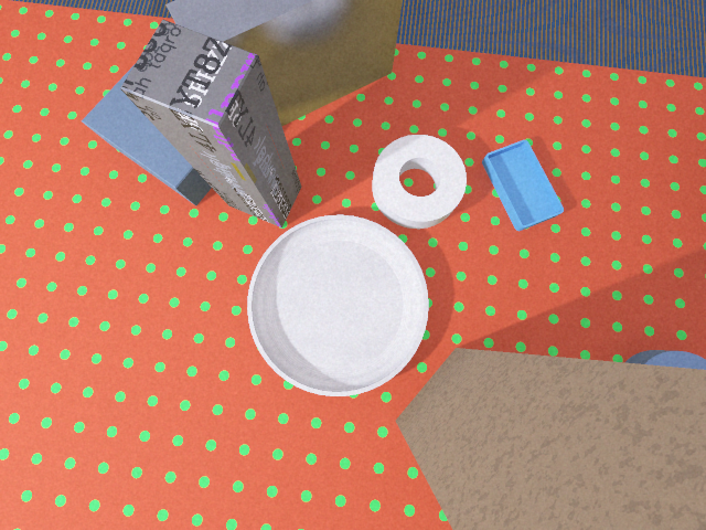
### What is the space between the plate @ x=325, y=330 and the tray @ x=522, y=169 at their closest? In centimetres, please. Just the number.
8.6

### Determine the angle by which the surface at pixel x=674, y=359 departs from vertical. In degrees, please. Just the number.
90

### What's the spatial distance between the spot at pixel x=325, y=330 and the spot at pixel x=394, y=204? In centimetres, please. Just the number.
10.7

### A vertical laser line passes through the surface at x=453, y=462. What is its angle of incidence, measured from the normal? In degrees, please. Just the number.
90

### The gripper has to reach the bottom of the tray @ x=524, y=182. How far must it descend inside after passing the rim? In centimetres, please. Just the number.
0.8

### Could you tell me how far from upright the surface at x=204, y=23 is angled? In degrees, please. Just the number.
90

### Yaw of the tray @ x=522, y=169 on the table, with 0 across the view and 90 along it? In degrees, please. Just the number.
68

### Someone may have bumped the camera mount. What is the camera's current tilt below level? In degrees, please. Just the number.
79

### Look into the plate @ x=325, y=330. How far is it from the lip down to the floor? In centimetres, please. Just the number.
1.2

